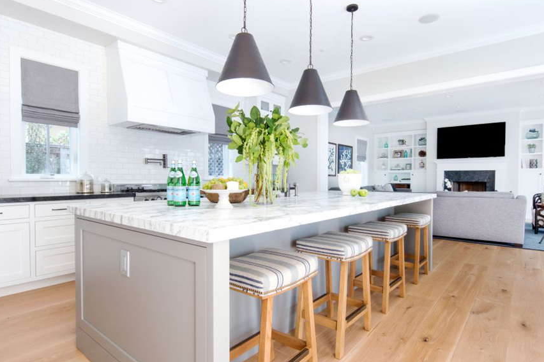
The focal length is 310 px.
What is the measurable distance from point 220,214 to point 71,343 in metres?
1.47

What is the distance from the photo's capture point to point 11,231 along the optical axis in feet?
8.89

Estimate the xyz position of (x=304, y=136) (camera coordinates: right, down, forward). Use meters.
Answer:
(0.65, -0.87, 6.14)

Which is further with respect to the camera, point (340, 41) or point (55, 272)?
point (340, 41)

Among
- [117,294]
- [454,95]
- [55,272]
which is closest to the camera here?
[117,294]

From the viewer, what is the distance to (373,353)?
183cm

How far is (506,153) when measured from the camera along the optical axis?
7.90 meters

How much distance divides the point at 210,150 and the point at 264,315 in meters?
4.26

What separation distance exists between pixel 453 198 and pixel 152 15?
504 centimetres

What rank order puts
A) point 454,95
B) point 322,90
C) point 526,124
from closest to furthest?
point 322,90 < point 454,95 < point 526,124

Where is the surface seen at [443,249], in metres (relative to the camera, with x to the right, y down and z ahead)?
(2.49, 1.00, 4.51)

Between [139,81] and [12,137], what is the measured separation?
1.43 metres

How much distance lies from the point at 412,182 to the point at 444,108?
257 centimetres

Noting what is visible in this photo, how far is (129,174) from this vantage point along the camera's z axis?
13.5 ft

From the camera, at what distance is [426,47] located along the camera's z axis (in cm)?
439

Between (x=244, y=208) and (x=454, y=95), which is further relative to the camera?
(x=454, y=95)

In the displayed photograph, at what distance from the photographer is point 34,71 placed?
3.37 metres

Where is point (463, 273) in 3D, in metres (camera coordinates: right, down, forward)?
(2.10, 1.01, 3.39)

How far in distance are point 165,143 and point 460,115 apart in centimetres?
789

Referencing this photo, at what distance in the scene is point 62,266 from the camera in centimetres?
306

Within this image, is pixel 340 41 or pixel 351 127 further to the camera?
pixel 351 127

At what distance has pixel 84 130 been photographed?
3.73 metres

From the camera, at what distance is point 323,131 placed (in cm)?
596
